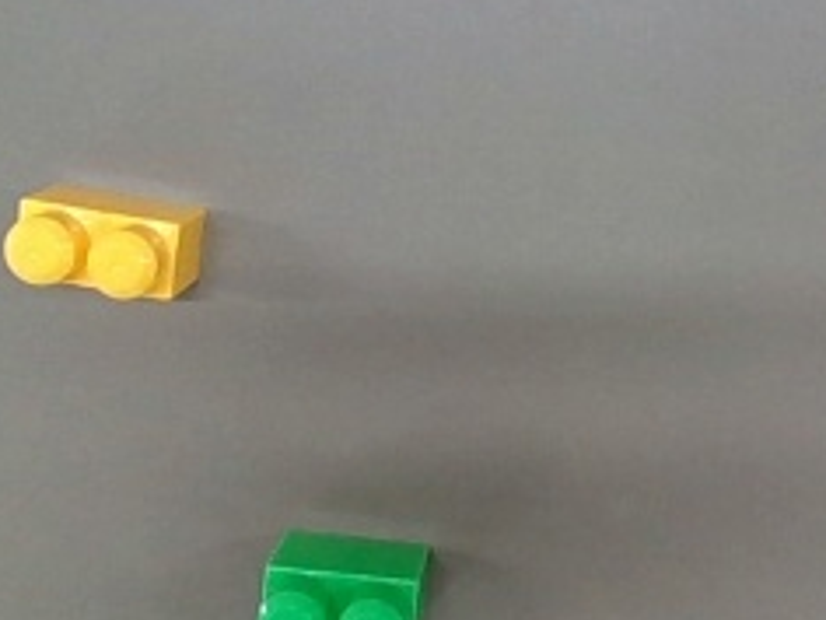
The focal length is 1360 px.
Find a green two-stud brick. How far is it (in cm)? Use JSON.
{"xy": [348, 590], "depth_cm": 54.3}
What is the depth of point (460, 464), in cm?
58.0
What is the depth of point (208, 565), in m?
0.58
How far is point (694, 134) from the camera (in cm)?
55.7
